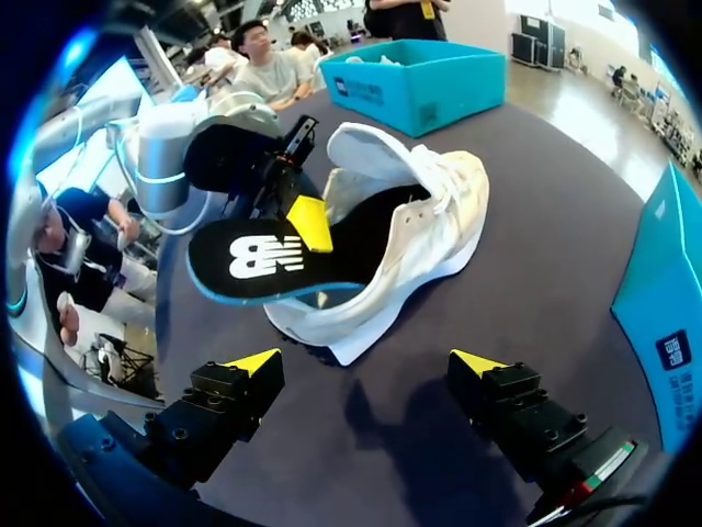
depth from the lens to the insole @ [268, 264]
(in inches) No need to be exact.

5

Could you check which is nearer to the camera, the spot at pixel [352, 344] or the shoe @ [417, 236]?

shoe @ [417, 236]

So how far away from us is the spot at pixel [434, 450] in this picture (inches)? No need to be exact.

6

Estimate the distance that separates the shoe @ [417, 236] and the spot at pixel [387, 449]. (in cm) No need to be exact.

20

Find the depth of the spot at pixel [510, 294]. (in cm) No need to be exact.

21

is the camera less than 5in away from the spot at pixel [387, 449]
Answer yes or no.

no

